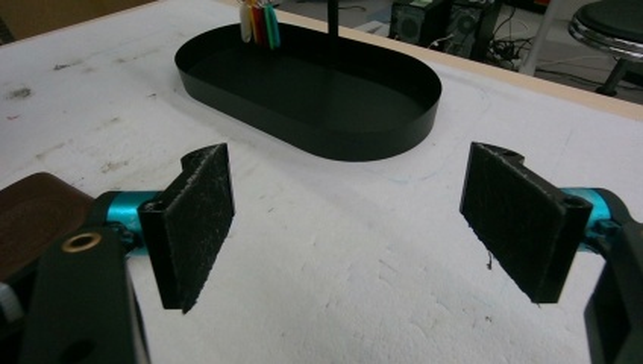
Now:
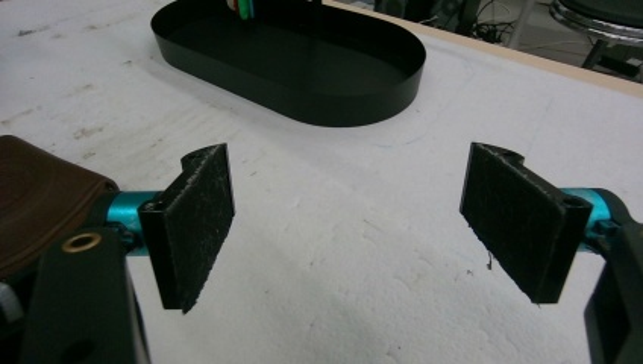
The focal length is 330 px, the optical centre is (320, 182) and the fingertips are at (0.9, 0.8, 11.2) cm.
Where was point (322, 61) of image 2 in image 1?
[338, 93]
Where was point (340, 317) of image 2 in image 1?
out of view
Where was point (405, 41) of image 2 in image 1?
[421, 74]
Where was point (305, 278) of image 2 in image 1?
[321, 321]
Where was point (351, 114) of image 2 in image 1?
[366, 148]
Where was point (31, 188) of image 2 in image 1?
[61, 226]
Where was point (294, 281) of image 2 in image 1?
[310, 324]
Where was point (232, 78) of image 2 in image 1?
[251, 112]
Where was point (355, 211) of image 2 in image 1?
[371, 250]
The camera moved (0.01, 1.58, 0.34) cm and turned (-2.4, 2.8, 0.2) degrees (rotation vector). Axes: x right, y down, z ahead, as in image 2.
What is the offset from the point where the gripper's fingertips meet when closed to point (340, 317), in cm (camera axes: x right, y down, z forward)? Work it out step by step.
In image 1: out of view, so can't triangulate
Depth ≈ 16.1 cm
Right of the camera = (x - centre x) * depth / focal length = (340 - 320) * 16.1 / 330 = 1.0 cm
Down from the camera = (y - centre y) * depth / focal length = (317 - 182) * 16.1 / 330 = 6.6 cm
Offset = (right, down, depth) - fingertips = (1.0, 6.6, 16.1) - (0.9, 0.8, 11.2) = (0.1, 5.8, 4.9) cm
Is that point where the fingertips would close? no
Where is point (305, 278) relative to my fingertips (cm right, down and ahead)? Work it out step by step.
In image 1: (321, 321)
Lens distortion: small
Corrected for the turn = (321, 321) rotated by (2.4, -2.8, -0.2) degrees = (305, 305)
Shift in y = 305 - 278 = 27 px
Pixels from centre = 305 - 182 = 123 px
Depth = (focal length * move down - pixels from centre * move ahead) / shift = (330 * 1.58 - 123 * 0.34) / 27 = (521.4 - 41.82) / 27 = 479.58 / 27 = 17.8 cm
Right of the camera = (x - centre x) * depth / focal length = (305 - 320) * 17.8 / 330 = -0.8 cm
Down from the camera = (y - centre y) * depth / focal length = (278 - 182) * 17.8 / 330 = 5.2 cm
Offset = (right, down, depth) - fingertips = (-0.8, 5.2, 17.8) - (0.9, 0.8, 11.2) = (-1.7, 4.4, 6.6) cm
Is that point where the fingertips would close? no
